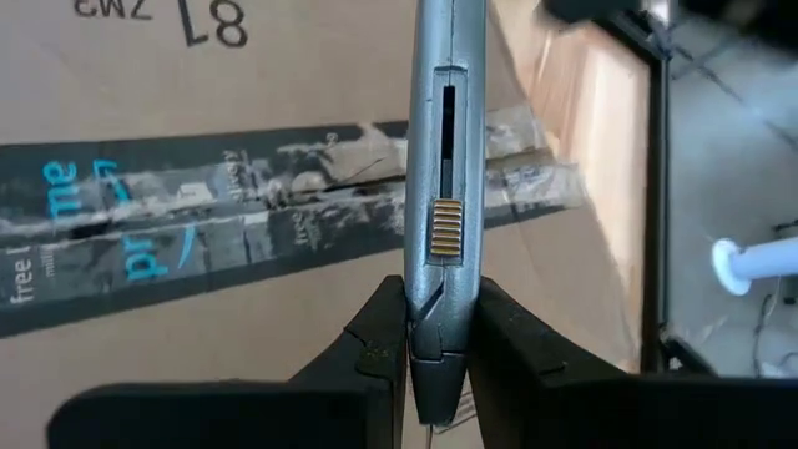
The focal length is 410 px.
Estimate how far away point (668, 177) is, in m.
0.505
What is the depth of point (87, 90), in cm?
17.3
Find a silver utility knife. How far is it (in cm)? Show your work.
Pixel: (447, 104)
Opposite edges: (405, 211), (481, 213)
Apparent size = √((481 - 405)² + (213 - 211)²) = 76 px
True size ≈ 1.8 cm
Depth = focal length × true size / apparent size = 410 × 1.8 / 76 = 9.7 cm
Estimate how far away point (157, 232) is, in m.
0.168
